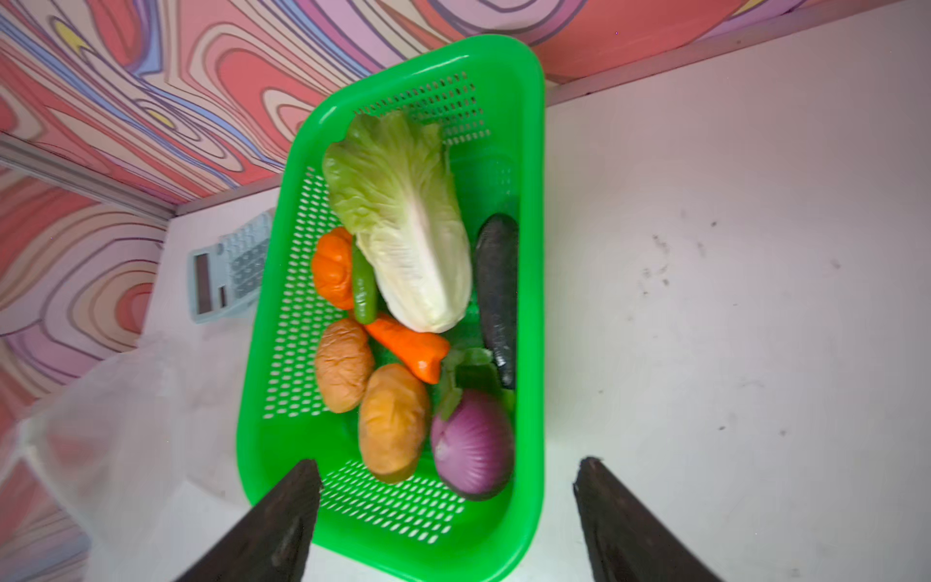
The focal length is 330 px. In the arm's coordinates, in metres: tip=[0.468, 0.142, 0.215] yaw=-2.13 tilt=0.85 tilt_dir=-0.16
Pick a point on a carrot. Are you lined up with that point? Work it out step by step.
Carrot: pixel (422, 350)
Going straight down, the gripper lands at: (519, 433)
Offset right in the picture ≈ -0.092 m
Offset up in the picture ≈ 0.057 m
Picture right, in the arm's axes = (cos(yaw), sin(yaw)) = (cos(-2.13), sin(-2.13)) = (-0.531, -0.848)
Picture up, in the arm's axes = (-sin(yaw), cos(yaw)) = (0.848, -0.531)
Move = offset right × picture right + offset up × picture up = -0.092 × (-0.531, -0.848) + 0.057 × (0.848, -0.531) = (0.097, 0.048) m
New position = tip + move = (0.468, 0.142) + (0.097, 0.048) = (0.565, 0.190) m
Length of the move = √(0.097² + 0.048²) = 0.108 m
Lined up (within 0.02 m)? 0.108 ≥ 0.02, so no
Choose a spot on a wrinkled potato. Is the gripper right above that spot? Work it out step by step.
Wrinkled potato: pixel (344, 362)
Going straight down, the gripper lands at: (519, 433)
Offset right in the picture ≈ -0.171 m
Offset up in the picture ≈ 0.050 m
Picture right, in the arm's axes = (cos(yaw), sin(yaw)) = (cos(-2.13), sin(-2.13)) = (-0.531, -0.848)
Picture up, in the arm's axes = (-sin(yaw), cos(yaw)) = (0.848, -0.531)
Move = offset right × picture right + offset up × picture up = -0.171 × (-0.531, -0.848) + 0.050 × (0.848, -0.531) = (0.133, 0.118) m
New position = tip + move = (0.468, 0.142) + (0.133, 0.118) = (0.601, 0.260) m
Length of the move = √(0.133² + 0.118²) = 0.178 m
Lined up (within 0.02 m)? 0.178 ≥ 0.02, so no
